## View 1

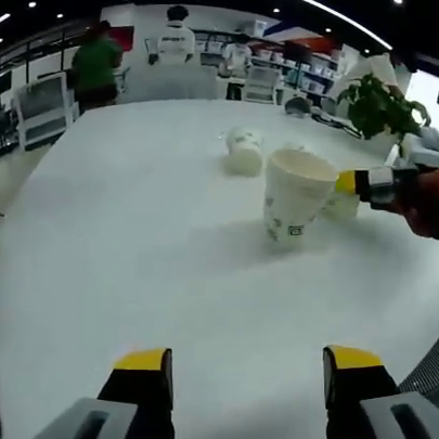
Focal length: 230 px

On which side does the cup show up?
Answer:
right
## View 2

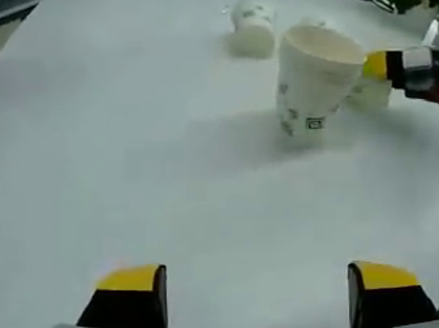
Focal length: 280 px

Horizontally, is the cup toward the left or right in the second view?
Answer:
right
